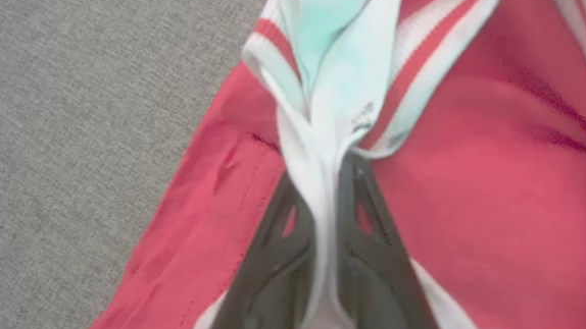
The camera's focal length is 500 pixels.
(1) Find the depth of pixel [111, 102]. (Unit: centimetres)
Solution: 16.7 cm
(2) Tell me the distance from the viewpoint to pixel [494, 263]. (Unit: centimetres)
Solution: 12.8 cm
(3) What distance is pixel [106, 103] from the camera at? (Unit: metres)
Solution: 0.167 m
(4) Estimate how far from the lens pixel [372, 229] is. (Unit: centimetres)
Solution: 8.1 cm
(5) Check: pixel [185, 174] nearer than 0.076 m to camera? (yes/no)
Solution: No
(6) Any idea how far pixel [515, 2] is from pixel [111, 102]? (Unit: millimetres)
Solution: 125 mm
